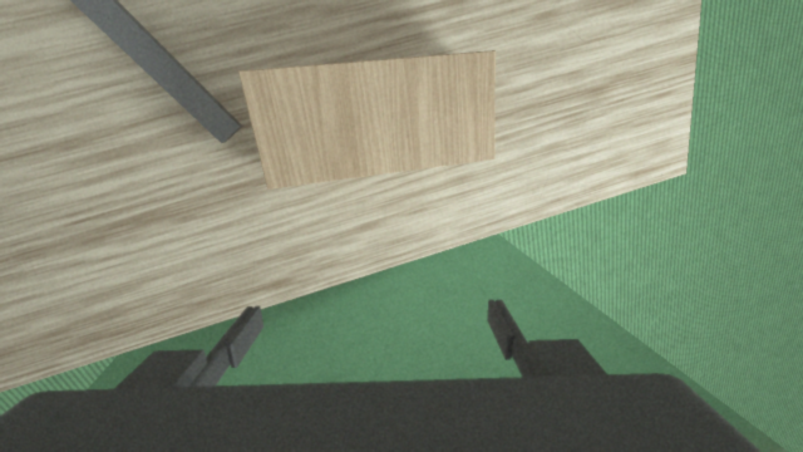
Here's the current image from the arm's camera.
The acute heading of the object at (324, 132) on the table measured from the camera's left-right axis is 6°.
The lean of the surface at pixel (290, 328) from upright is 0°.
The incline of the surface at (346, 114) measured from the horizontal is 0°.
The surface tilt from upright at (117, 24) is 90°.
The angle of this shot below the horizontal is 68°.
